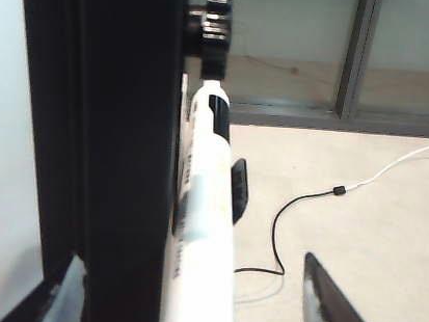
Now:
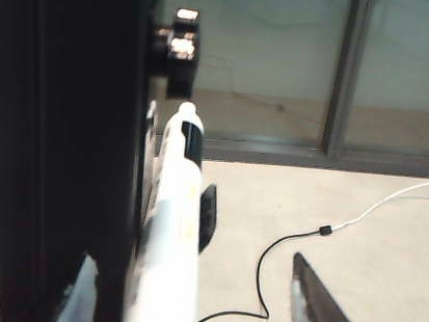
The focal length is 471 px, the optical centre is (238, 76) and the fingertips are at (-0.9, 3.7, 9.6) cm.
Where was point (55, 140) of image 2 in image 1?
[97, 124]
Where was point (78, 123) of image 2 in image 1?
[118, 107]
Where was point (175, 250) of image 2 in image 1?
[210, 224]
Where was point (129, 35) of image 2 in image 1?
[167, 23]
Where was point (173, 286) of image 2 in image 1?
[212, 260]
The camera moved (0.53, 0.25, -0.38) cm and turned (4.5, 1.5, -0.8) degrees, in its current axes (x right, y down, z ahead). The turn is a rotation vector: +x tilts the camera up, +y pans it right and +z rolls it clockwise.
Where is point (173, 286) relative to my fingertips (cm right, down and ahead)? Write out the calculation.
Same point in image 1: (212, 260)
Lens distortion: small
Corrected for the turn = (212, 260) rotated by (-4.5, -1.5, 0.8) degrees = (196, 304)
Parallax in x = 196 - 173 = 23 px
Pixels from centre = 196 - 238 = -42 px
Depth = (focal length × move right - pixels from centre × move ahead) / parallax = (471 × 0.53 - (-42) × (-0.38)) / 23 = (249.63 - 15.96) / 23 = 233.67 / 23 = 10.2 cm
Right of the camera = (x - centre x) × depth / focal length = (173 - 238) × 10.2 / 471 = -1.4 cm
Down from the camera = (y - centre y) × depth / focal length = (286 - 76) × 10.2 / 471 = 4.5 cm
Offset = (right, down, depth) - fingertips = (-1.4, 4.5, 10.2) - (-0.9, 3.7, 9.6) = (-0.5, 0.8, 0.6) cm
Between the fingers? maybe
